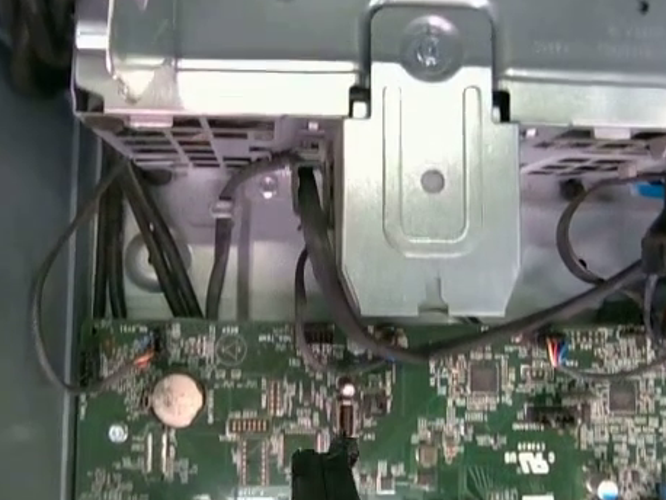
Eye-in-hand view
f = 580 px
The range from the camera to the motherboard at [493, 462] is 24.2 cm.
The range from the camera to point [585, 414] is 24.5 cm.
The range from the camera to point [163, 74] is 15.2 cm.
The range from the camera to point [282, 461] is 23.2 cm.
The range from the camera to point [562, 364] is 24.6 cm.
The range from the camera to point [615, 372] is 24.8 cm.
